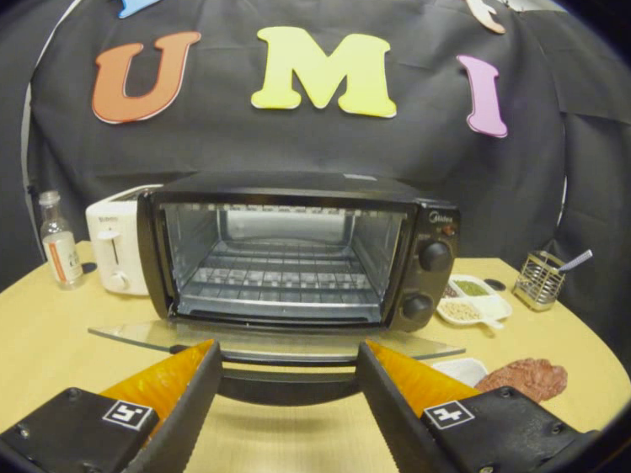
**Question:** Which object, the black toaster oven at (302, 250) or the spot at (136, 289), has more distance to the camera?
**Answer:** black toaster oven at (302, 250)

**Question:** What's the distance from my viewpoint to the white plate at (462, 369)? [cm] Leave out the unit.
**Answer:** 21.3

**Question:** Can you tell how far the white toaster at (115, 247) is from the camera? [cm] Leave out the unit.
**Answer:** 30.4

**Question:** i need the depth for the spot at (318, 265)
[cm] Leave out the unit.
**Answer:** 41.7

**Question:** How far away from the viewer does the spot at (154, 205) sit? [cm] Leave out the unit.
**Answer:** 23.7

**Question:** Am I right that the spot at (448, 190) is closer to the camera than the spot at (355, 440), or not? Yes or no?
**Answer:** No

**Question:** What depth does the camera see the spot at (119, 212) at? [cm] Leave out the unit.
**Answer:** 29.3

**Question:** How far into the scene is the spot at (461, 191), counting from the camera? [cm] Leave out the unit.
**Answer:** 66.9

